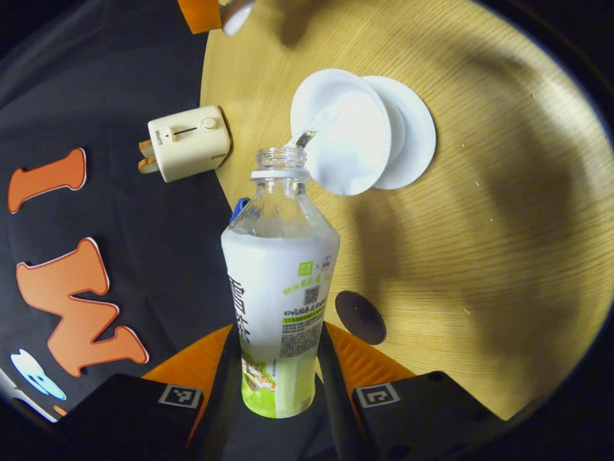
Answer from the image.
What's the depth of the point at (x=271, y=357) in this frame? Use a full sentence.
The camera sees the point at (x=271, y=357) at a depth of 10.2 centimetres.
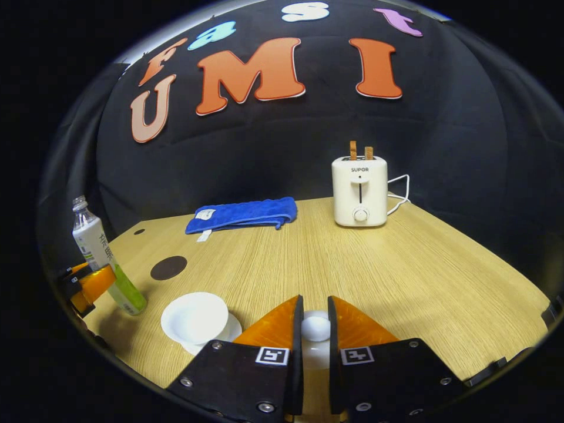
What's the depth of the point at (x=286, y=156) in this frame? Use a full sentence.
The camera sees the point at (x=286, y=156) at a depth of 59.6 centimetres.
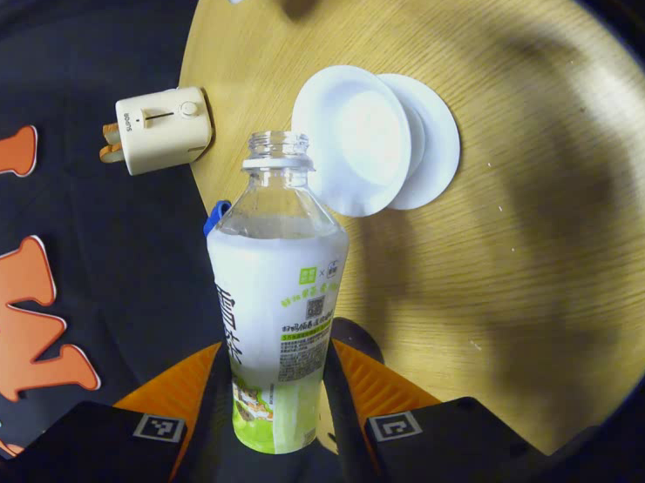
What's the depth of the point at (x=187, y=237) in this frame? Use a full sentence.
The camera sees the point at (x=187, y=237) at a depth of 50.0 centimetres.
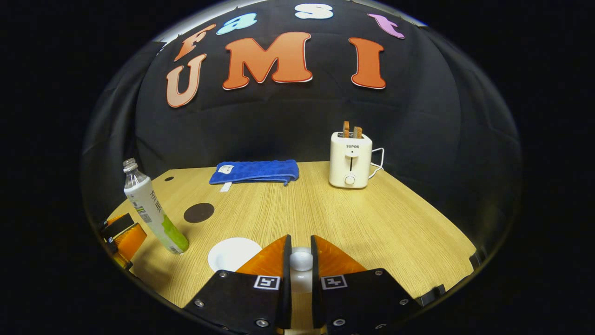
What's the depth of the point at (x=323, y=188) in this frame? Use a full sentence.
The camera sees the point at (x=323, y=188) at a depth of 45.6 centimetres.
